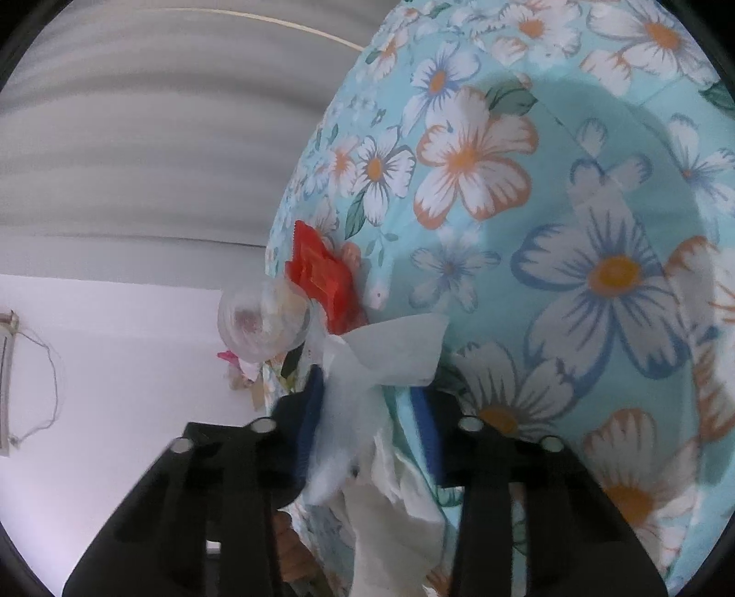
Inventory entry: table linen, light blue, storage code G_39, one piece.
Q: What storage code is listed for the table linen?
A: The storage code listed is G_39.
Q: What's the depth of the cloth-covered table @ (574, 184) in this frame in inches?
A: approximately 2.6 inches
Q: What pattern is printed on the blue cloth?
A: Large and small flowers
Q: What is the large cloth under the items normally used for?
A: Covering a table
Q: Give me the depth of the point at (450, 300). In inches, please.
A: approximately 4.5 inches
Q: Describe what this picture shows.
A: A dark gripper is at a thin white piece of material above a light blue flowered cloth, with a crumpled red item and a clear rounded item nearby.
